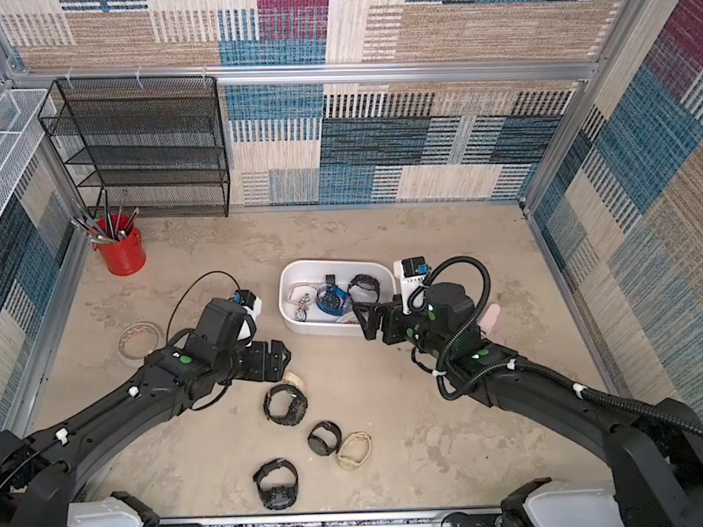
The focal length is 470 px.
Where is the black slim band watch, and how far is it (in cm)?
(325, 438), 86.4 cm
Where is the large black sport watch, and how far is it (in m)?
(297, 411), 0.856 m
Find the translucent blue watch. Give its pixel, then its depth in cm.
(335, 300), 103.7 cm
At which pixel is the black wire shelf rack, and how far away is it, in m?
(174, 157), 1.151 m
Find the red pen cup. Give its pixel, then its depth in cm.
(122, 248), 106.1 cm
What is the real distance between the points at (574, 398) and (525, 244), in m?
0.710
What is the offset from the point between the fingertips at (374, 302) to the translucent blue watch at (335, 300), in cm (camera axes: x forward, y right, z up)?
15.6, -5.7, -1.2
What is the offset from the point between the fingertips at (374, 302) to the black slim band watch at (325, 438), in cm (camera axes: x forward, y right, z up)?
-1.7, -9.4, -24.8
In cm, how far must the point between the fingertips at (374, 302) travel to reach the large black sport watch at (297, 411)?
24.4
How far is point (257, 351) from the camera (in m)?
0.762
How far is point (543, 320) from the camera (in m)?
1.021
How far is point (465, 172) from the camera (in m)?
1.200
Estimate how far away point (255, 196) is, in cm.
124.2
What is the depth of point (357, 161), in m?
1.172
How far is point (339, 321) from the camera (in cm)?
97.3
